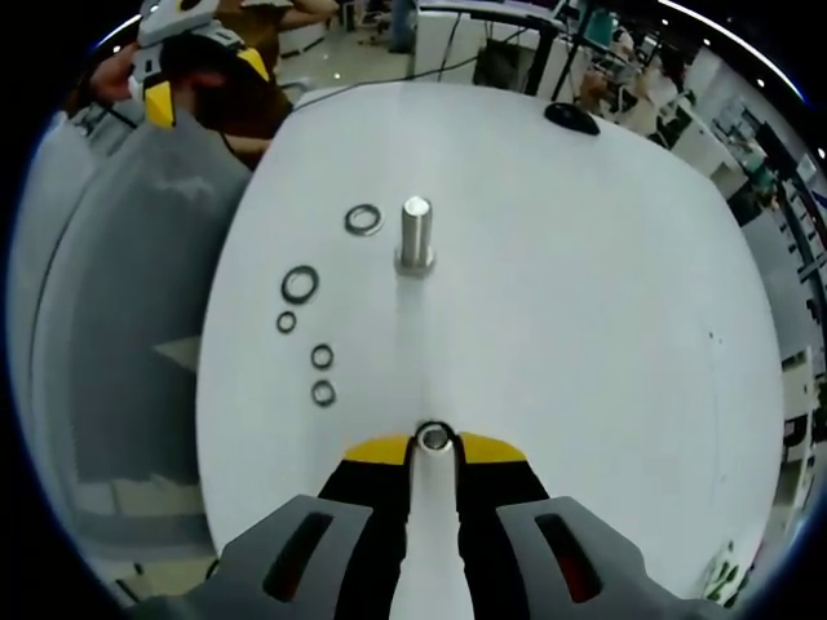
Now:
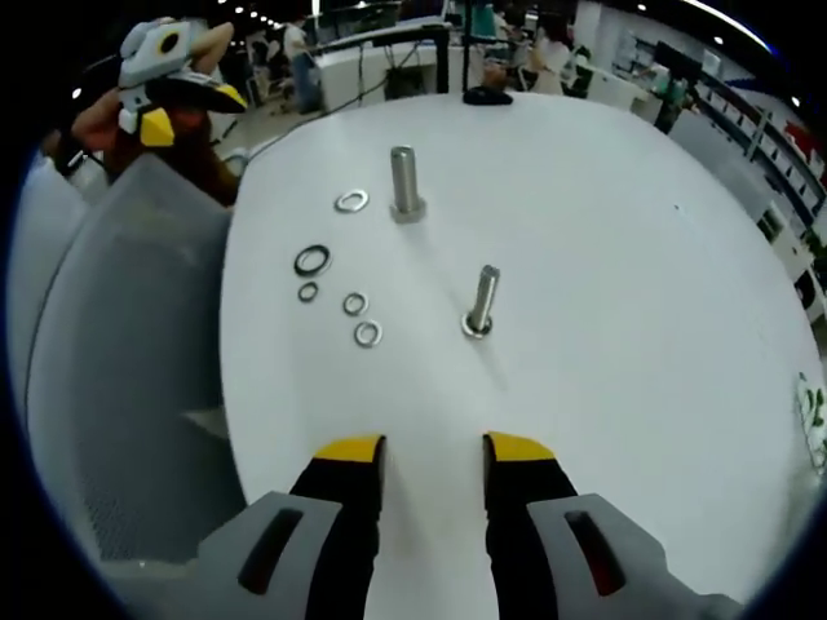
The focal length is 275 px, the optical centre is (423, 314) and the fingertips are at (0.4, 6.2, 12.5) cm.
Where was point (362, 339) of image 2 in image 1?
[318, 397]
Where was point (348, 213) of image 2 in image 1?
[355, 235]
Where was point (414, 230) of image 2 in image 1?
[413, 287]
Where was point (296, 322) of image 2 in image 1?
[268, 352]
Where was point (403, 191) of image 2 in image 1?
[412, 247]
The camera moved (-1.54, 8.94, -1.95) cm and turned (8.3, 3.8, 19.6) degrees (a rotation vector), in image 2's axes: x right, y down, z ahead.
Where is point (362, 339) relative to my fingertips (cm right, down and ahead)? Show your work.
In image 1: (318, 397)
Lens distortion: too large to triangulate
Estimated depth ≈ 18.0 cm
Right of the camera = (x - centre x) · depth / focal length = (362 - 423) · 18.0 / 275 = -4.0 cm
Down from the camera = (y - centre y) · depth / focal length = (339 - 314) · 18.0 / 275 = 1.6 cm
From the fingertips = (right, down, depth) - fingertips = (-4.0, 1.6, 18.0) - (0.4, 6.2, 12.5) = (-4.4, -4.6, 5.5) cm
Between the fingers? no
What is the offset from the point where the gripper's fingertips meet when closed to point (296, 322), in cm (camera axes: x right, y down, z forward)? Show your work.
In image 1: (268, 352)
Lens distortion: too large to triangulate
Estimated depth ≈ 19.0 cm
Right of the camera ≈ -9.5 cm
Down from the camera ≈ 0.6 cm
From the fingertips = (right, down, depth) - fingertips = (-9.5, 0.6, 19.0) - (0.4, 6.2, 12.5) = (-9.9, -5.6, 6.5) cm
Between the fingers? no
